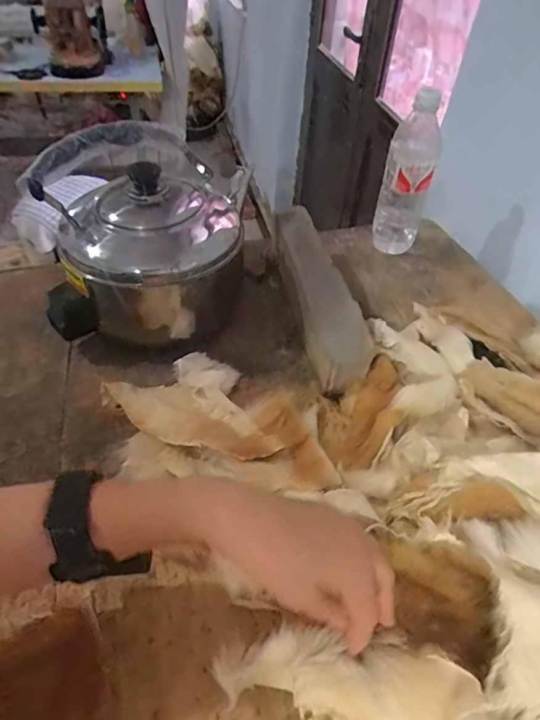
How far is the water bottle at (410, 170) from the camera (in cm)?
67.8
